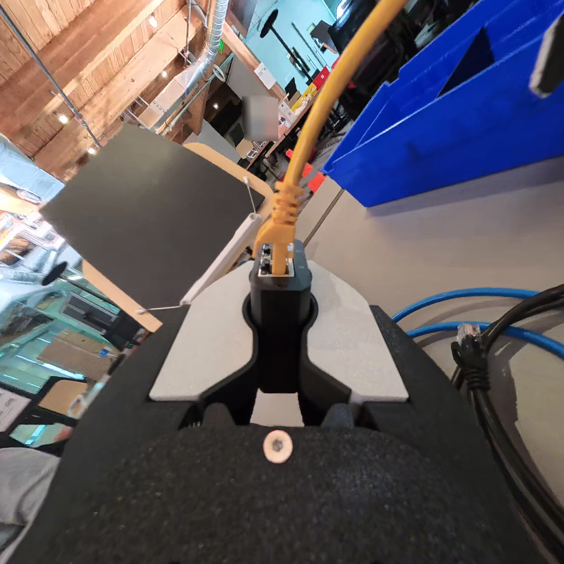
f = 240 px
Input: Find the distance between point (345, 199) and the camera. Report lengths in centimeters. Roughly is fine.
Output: Approx. 51 centimeters.
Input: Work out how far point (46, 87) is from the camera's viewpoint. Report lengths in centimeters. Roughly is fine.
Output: Approx. 288 centimeters.
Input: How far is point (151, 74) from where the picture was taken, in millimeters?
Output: Approx. 4281 millimeters.
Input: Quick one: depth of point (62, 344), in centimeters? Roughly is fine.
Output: Approx. 450 centimeters.
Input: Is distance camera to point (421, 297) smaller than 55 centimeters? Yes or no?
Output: Yes.
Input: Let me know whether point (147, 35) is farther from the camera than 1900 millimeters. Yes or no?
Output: Yes.
